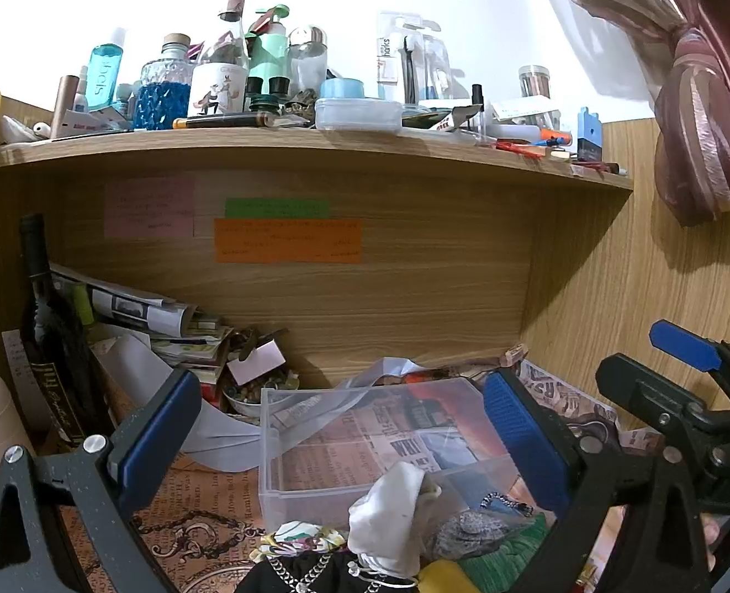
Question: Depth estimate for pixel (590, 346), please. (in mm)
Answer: 426

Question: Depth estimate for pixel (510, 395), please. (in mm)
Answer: 94

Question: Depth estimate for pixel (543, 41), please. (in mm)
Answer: 452

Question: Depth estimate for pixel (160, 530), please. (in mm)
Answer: 214

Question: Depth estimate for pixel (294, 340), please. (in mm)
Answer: 499

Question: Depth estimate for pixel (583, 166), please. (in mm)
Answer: 297

